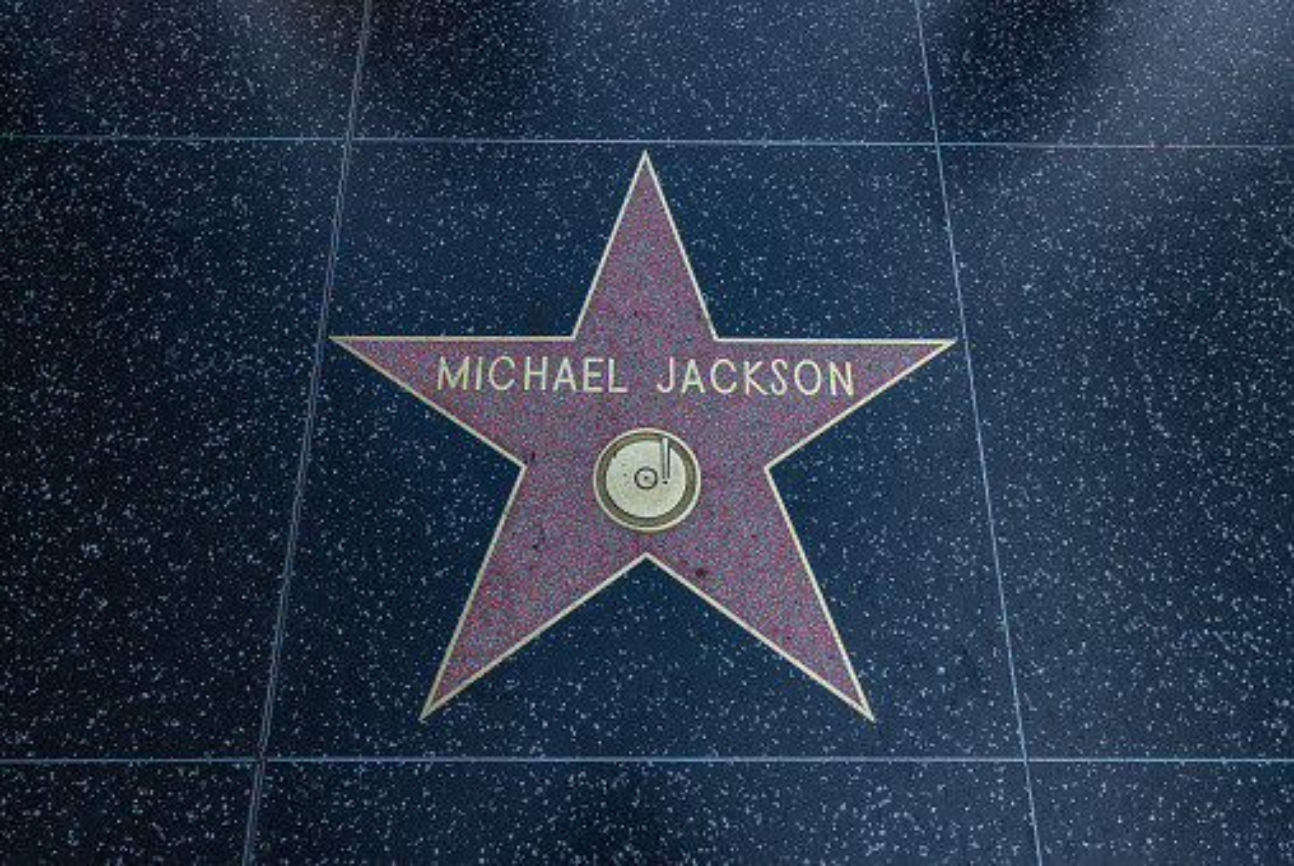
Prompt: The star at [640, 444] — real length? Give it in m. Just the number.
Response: 0.77

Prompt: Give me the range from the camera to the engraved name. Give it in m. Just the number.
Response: 1.44

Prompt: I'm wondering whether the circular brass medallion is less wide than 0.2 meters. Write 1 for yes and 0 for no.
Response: 1

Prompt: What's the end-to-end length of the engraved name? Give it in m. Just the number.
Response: 0.53

